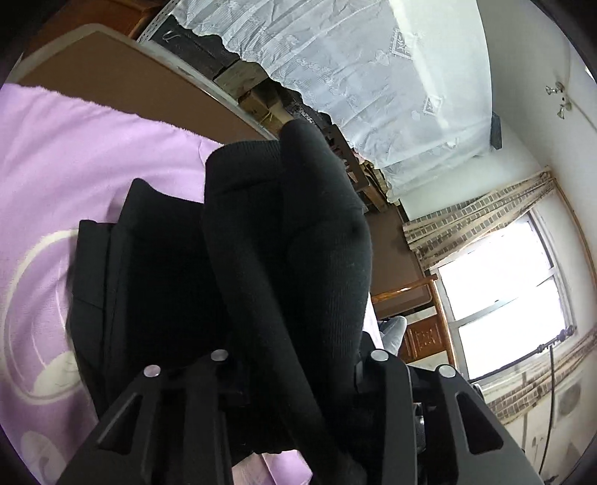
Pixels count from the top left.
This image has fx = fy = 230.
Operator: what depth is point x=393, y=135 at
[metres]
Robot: 1.119 m
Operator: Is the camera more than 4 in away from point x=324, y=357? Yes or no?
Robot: No
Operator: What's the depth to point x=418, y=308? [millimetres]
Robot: 1439 mm
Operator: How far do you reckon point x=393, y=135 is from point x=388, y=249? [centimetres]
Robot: 85.0 cm
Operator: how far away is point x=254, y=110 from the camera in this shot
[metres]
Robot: 0.930 m
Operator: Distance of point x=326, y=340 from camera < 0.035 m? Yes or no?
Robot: No
